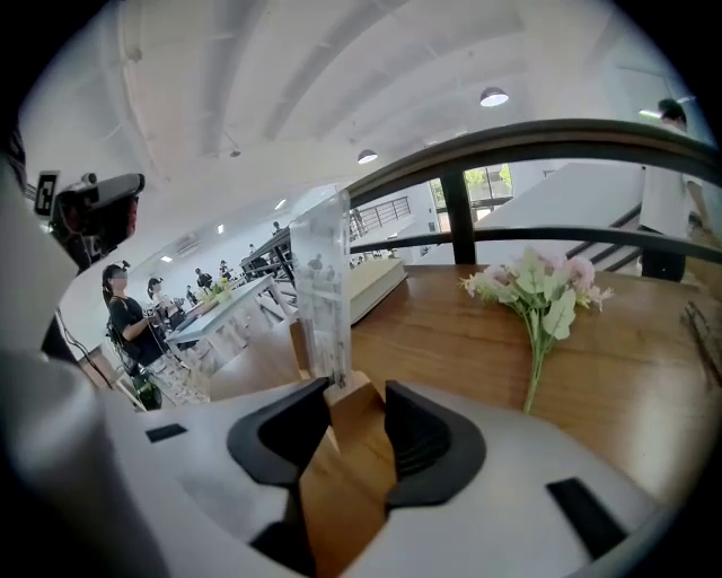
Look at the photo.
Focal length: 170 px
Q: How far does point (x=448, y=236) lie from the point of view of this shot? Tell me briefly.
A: Along the camera's viewing axis, point (x=448, y=236) is 17.2 inches out.
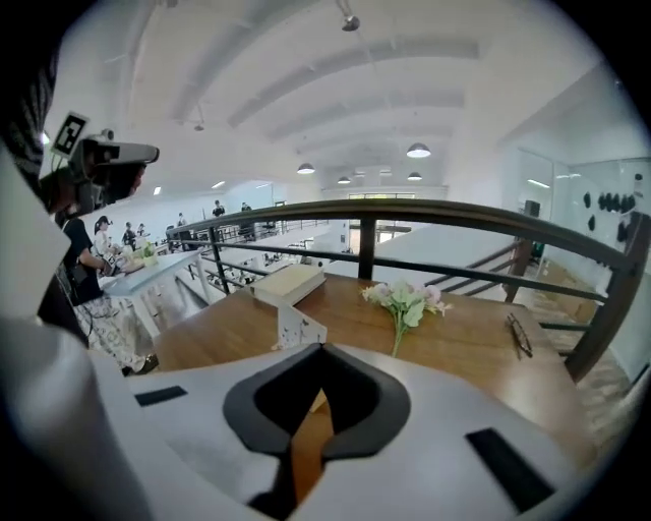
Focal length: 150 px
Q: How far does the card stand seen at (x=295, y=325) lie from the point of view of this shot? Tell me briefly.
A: Along the camera's viewing axis, the card stand seen at (x=295, y=325) is 9.0 inches out.
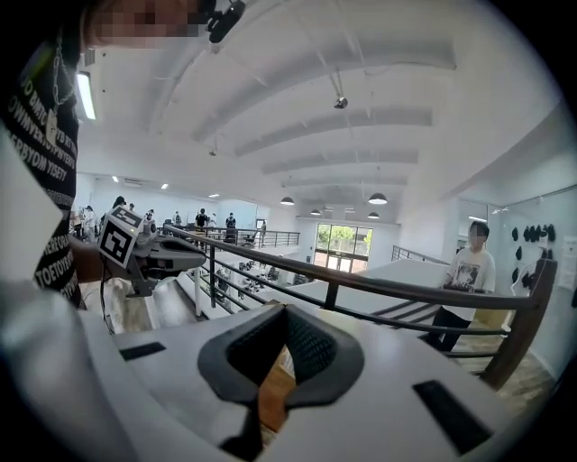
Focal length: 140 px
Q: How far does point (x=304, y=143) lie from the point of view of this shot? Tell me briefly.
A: Along the camera's viewing axis, point (x=304, y=143) is 137.1 inches out.
